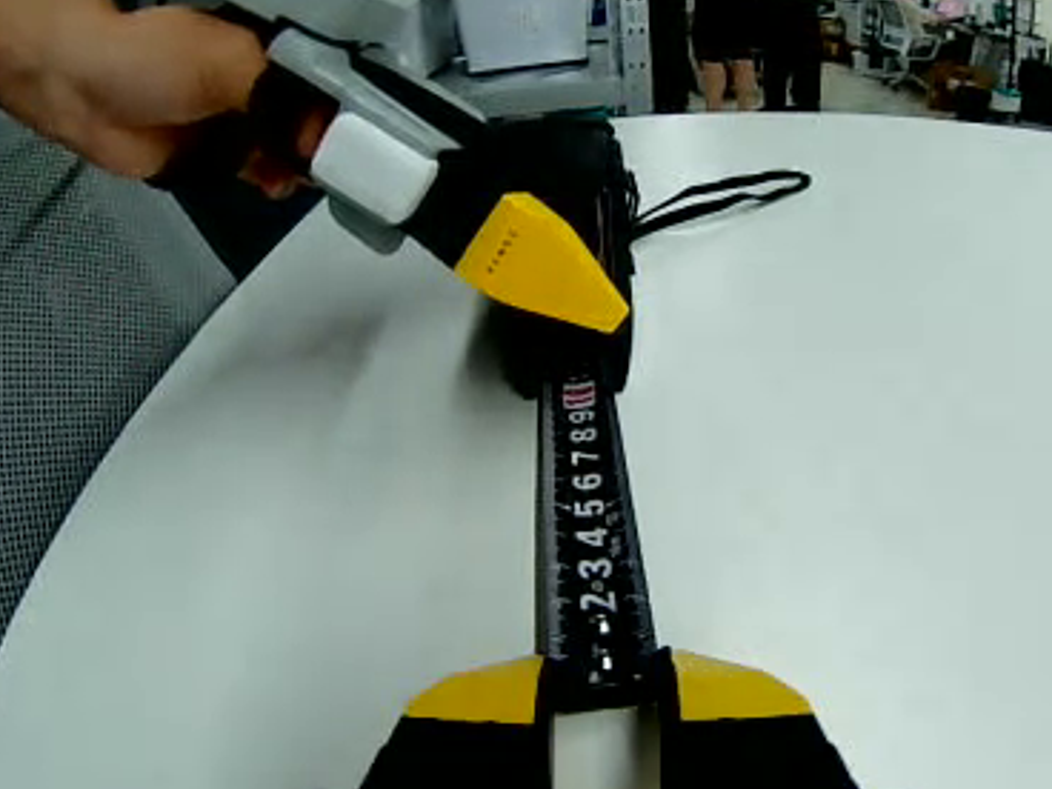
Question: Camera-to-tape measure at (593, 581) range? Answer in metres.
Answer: approx. 0.133 metres

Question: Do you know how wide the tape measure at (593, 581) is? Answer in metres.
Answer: approx. 0.024 metres

